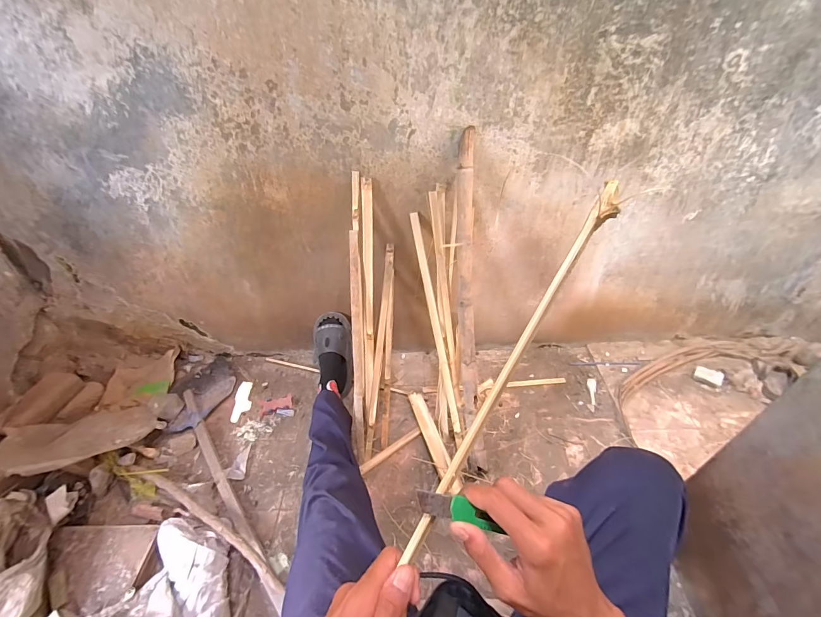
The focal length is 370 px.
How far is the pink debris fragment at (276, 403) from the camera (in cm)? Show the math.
Edges: (260, 408), (293, 401)
Real size across the line of sight ~ 11.0 cm
Size in the image = sqrt((293 - 260)**2 + (408 - 401)**2) = 34 px
Depth = focal length * real size / size in the image = 370 * 11.0 / 34 = 119.7 cm
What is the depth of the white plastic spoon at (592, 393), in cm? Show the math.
Edges: (592, 378), (591, 405)
Real size across the line of sight ~ 8.9 cm
Size in the image = sqrt((592 - 591)**2 + (405 - 378)**2) = 27 px
Depth = focal length * real size / size in the image = 370 * 8.9 / 27 = 122.0 cm
